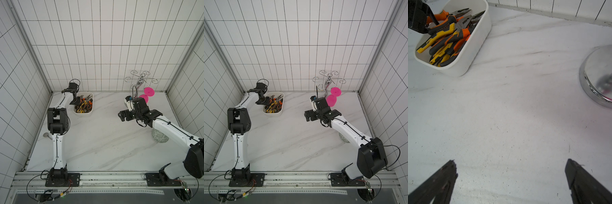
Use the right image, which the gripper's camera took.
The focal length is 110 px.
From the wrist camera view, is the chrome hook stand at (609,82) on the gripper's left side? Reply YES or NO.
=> NO
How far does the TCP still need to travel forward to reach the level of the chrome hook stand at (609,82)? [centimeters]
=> The chrome hook stand at (609,82) is 18.4cm ahead.
